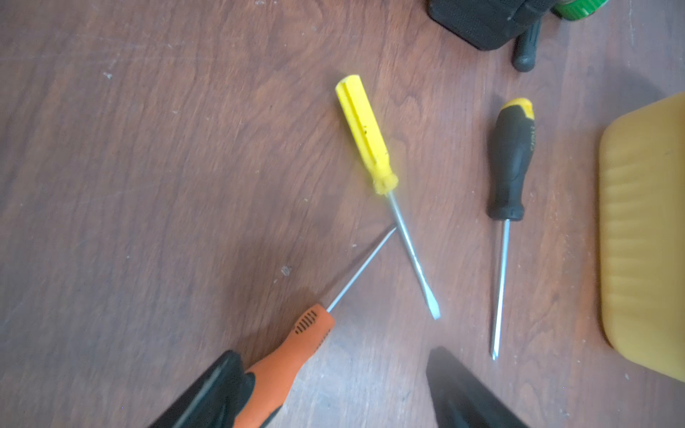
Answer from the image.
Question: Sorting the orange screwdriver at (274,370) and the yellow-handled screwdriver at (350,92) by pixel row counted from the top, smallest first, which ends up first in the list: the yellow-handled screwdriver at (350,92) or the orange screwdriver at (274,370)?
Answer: The yellow-handled screwdriver.

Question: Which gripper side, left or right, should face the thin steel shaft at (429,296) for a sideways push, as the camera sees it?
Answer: Right.

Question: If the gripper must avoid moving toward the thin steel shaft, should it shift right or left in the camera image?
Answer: Left.

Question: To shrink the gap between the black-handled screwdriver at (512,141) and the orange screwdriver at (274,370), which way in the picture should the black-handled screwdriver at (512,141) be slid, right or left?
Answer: Left.

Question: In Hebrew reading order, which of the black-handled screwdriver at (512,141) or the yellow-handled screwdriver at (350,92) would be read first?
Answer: The black-handled screwdriver.

